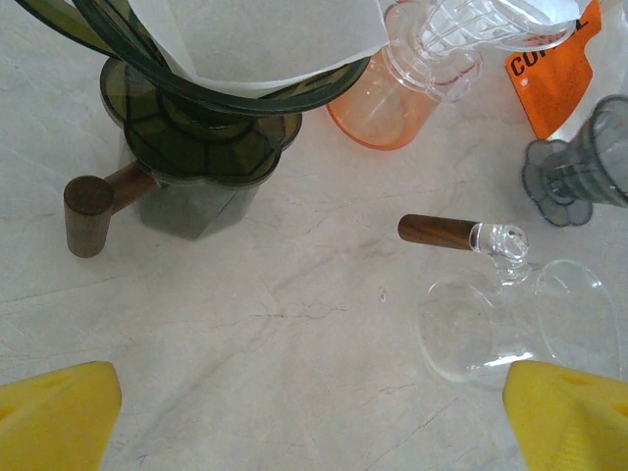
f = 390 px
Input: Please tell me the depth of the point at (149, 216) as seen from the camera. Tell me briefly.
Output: About 10.3 inches.
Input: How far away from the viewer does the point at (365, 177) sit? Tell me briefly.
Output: 13.5 inches from the camera.
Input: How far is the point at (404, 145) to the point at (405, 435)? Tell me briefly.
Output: approx 9.8 inches
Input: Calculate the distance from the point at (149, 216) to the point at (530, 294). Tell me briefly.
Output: 14.1 inches
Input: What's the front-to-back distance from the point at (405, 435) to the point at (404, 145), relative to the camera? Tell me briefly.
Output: Looks like 3.1 inches.
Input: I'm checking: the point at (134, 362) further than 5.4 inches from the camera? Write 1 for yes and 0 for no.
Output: 1
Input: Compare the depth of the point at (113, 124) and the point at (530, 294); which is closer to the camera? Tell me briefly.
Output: Closer: the point at (113, 124)
